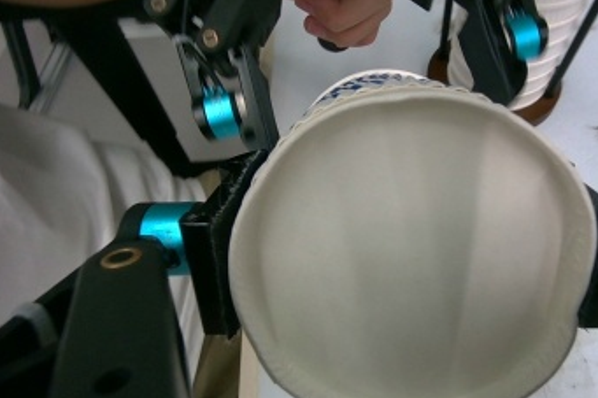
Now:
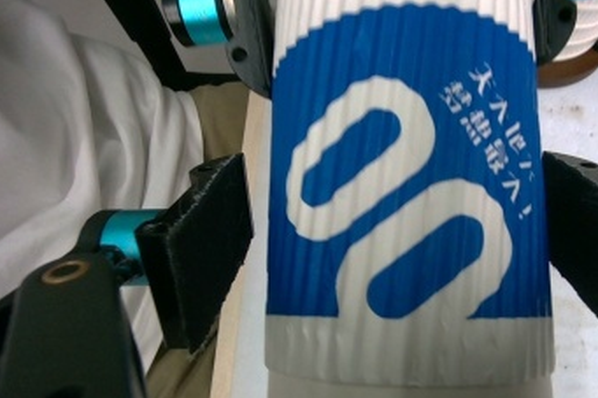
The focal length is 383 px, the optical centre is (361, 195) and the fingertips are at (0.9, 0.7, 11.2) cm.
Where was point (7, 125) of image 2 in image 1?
[42, 225]
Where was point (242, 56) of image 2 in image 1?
[252, 137]
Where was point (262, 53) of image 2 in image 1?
[266, 131]
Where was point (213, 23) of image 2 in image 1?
[229, 121]
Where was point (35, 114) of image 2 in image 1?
[65, 213]
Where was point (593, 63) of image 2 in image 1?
[546, 109]
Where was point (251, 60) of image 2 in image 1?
[258, 138]
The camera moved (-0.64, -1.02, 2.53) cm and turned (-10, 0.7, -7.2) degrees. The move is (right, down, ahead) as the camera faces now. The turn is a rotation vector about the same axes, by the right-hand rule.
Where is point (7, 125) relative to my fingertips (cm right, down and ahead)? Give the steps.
In image 1: (42, 225)
Lens distortion: small
Corrected for the turn = (42, 225) rotated by (10, -0.7, 7.2) degrees = (33, 117)
Shift in x = 33 - 7 = 26 px
Pixels from centre = 33 - 361 = -328 px
Depth = (focal length · move right - pixels from centre · move ahead) / shift = (383 · (-0.64) - (-328) · 2.53) / 26 = (-245.12 - (-829.84)) / 26 = 584.72 / 26 = 22.5 cm
Right of the camera ≈ -21.0 cm
Down from the camera ≈ -4.2 cm
Offset = (right, down, depth) - fingertips = (-21.0, -4.2, 22.5) - (0.9, 0.7, 11.2) = (-21.9, -4.9, 11.3) cm
Would closing now pinch that exact spot? no
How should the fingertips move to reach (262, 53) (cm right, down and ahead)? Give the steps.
In image 1: (266, 131)
Lens distortion: small
Corrected for the turn = (266, 131) rotated by (10, -0.7, 7.2) degrees = (270, 47)
Shift in x = 270 - 262 = 8 px, too small to triangulate
Depth ≈ 9.6 cm
Right of the camera = (x - centre x) · depth / focal length = (262 - 361) · 9.6 / 383 = -2.5 cm
Down from the camera = (y - centre y) · depth / focal length = (53 - 195) · 9.6 / 383 = -3.6 cm
Offset = (right, down, depth) - fingertips = (-2.5, -3.6, 9.6) - (0.9, 0.7, 11.2) = (-3.4, -4.3, -1.6) cm
Would closing now pinch that exact spot? no
